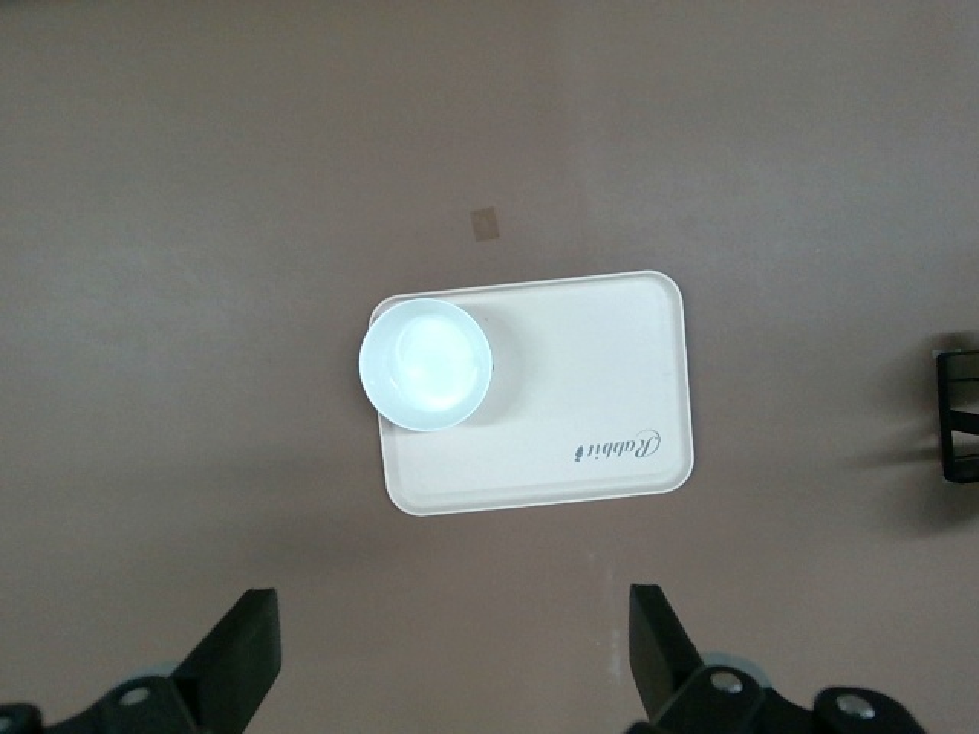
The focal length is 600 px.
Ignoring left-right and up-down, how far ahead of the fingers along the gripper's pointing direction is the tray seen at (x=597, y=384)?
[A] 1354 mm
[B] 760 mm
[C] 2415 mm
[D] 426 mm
D
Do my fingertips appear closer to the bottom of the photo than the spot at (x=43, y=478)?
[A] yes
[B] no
A
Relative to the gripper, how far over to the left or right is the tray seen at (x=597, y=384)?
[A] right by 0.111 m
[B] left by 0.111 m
A
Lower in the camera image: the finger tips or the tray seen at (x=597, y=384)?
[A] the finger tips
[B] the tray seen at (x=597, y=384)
A
